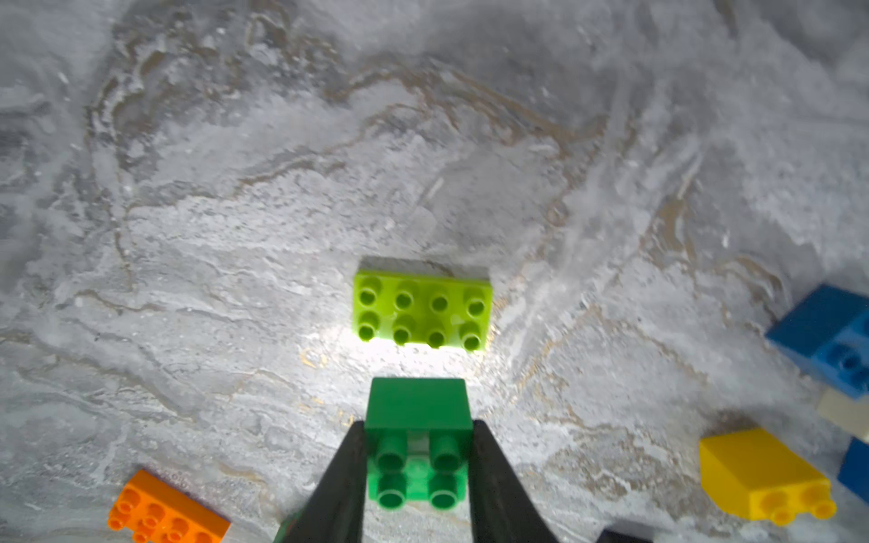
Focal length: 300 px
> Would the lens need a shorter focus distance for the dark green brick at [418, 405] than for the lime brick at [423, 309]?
yes
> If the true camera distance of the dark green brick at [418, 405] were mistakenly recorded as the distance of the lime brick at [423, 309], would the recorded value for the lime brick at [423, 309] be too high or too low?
too low
